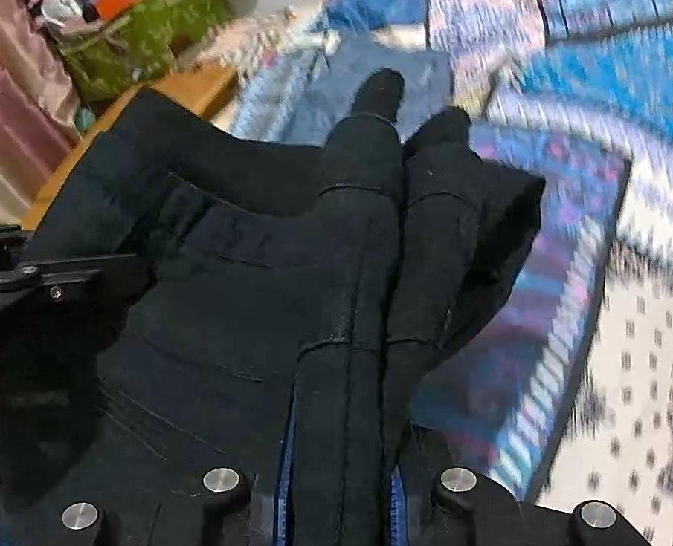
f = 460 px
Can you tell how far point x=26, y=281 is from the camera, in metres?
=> 0.141 m
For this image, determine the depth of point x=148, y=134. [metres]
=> 0.176 m
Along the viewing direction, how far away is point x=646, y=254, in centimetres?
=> 26.0 cm
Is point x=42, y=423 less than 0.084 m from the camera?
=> no
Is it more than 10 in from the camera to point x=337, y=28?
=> yes
